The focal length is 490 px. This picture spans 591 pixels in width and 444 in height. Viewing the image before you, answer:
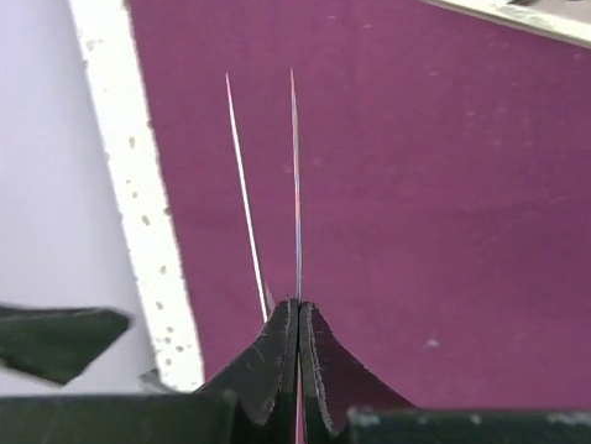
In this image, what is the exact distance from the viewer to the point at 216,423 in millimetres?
32

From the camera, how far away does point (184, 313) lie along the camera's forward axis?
0.65m

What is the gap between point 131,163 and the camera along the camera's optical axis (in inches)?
25.34

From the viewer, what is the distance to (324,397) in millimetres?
73

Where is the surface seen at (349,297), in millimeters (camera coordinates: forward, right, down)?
(420, 47, 66)

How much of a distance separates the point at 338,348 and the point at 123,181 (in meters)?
0.62

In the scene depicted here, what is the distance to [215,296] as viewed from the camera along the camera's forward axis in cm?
57.3

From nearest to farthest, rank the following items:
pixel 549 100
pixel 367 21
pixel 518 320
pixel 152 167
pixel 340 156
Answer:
1. pixel 549 100
2. pixel 518 320
3. pixel 367 21
4. pixel 340 156
5. pixel 152 167

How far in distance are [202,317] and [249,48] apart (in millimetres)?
332

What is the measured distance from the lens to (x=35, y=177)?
26.79 inches

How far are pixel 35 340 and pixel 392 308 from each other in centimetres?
26.1

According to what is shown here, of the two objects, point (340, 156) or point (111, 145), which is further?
point (111, 145)

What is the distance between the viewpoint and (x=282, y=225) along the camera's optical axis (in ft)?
1.50

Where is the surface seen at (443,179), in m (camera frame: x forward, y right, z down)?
(0.330, 0.100, -0.028)

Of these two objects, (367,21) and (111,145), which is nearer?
(367,21)

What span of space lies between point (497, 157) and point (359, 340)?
0.20 meters

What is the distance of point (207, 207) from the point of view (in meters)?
0.54

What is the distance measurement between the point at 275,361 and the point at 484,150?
0.839 ft

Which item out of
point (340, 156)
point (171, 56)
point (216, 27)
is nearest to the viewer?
point (340, 156)

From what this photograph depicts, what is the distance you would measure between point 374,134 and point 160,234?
0.37 m

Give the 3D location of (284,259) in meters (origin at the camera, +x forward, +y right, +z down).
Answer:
(0.468, -0.010, 0.036)

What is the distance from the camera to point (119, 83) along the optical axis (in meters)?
0.61
